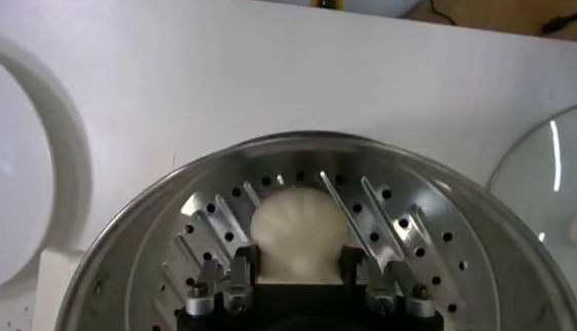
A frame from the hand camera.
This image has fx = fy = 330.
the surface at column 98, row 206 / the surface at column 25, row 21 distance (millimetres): 225
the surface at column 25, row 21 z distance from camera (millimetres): 374
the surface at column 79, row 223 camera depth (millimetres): 398
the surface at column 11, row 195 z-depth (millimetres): 389
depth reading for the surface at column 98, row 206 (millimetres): 395
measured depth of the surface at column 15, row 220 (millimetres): 389
